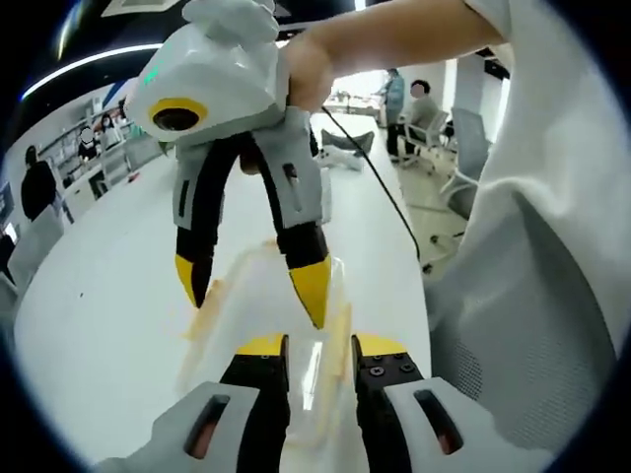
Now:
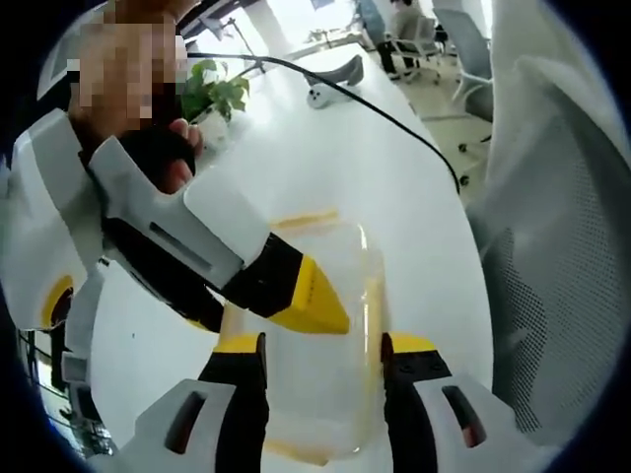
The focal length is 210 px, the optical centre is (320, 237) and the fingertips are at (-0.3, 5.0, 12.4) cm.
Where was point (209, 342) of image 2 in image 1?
[181, 321]
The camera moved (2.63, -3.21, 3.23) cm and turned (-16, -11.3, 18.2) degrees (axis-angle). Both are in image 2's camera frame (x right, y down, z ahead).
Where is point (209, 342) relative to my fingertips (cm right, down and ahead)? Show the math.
In image 1: (181, 321)
Lens distortion: too large to triangulate
Depth by eye ~ 21.8 cm
Right of the camera ~ -14.4 cm
Down from the camera ~ 13.6 cm
Offset = (right, down, depth) - fingertips = (-14.4, 13.6, 21.8) - (-0.3, 5.0, 12.4) = (-14.1, 8.6, 9.4) cm
Between the fingers? no
